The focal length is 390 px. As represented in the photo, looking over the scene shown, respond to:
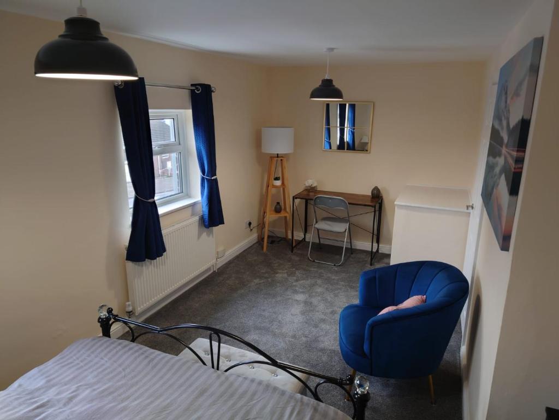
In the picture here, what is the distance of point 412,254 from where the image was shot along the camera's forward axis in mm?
3949

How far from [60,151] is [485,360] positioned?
2.72m

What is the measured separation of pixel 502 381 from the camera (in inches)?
62.6

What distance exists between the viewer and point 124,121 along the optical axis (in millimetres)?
2840

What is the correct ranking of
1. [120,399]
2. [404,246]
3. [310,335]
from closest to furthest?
[120,399] → [310,335] → [404,246]

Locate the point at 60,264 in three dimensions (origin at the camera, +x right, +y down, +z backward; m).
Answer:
(-1.47, 0.37, -2.62)

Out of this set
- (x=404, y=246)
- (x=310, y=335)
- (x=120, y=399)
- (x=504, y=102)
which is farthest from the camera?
(x=404, y=246)

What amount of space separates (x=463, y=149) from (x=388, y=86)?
1097mm

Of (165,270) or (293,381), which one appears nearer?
(293,381)

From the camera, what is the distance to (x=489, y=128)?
304 cm

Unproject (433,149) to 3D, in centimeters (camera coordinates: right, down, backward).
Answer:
(175, -69, -445)

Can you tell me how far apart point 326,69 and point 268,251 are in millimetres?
2348

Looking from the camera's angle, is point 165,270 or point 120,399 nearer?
point 120,399

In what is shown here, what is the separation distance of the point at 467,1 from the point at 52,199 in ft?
8.50

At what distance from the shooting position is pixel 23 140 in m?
2.31

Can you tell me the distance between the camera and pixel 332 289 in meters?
3.97

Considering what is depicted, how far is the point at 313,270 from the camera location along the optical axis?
439 centimetres

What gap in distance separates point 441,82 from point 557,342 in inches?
135

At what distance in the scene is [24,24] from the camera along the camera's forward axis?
2.23 m

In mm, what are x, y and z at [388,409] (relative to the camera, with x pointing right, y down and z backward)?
(668, 1214, -2383)

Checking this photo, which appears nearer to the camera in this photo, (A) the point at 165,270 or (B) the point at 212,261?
(A) the point at 165,270

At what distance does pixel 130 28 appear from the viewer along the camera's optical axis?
2.60 metres

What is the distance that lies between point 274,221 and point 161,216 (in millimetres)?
2240
